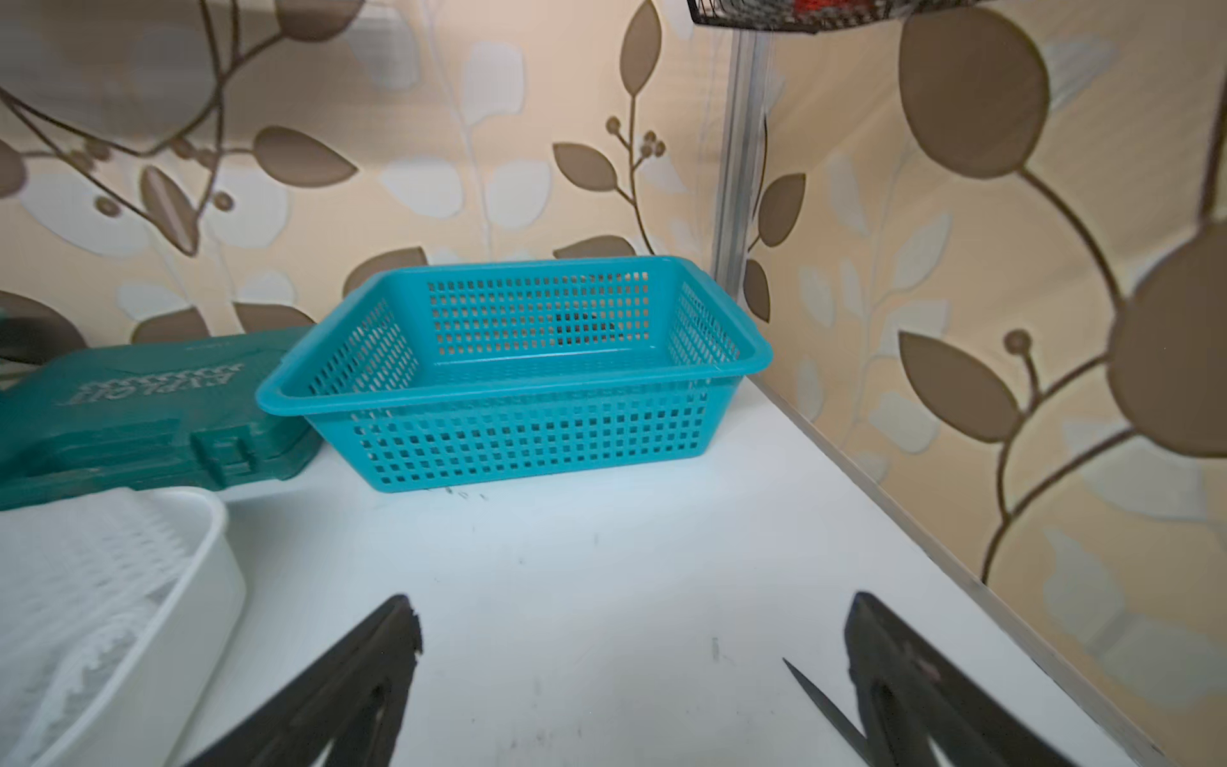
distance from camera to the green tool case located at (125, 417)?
Close to 13.5 inches.
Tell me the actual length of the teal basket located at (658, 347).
My estimate is 14.1 inches.
